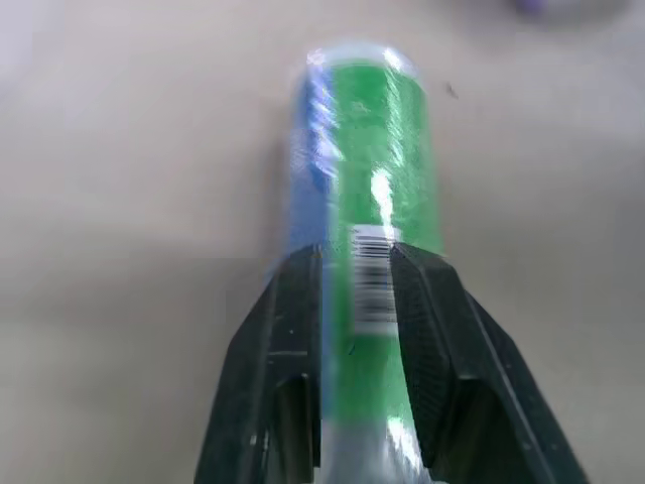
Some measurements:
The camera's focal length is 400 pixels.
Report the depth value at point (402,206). 0.119 meters.
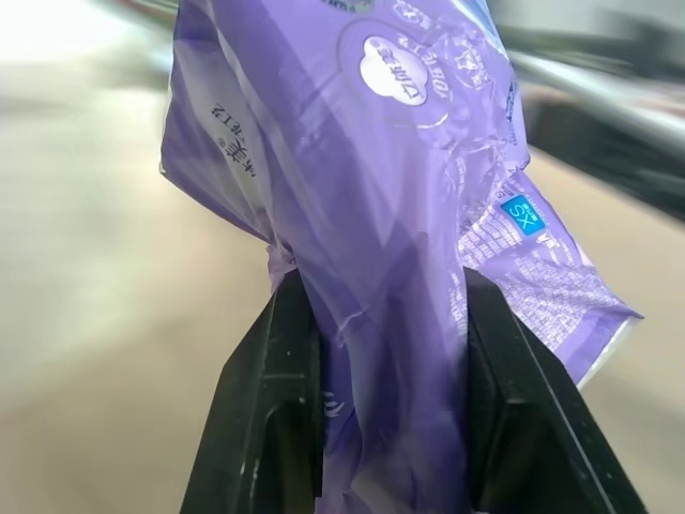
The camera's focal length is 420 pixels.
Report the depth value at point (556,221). 0.131 meters.
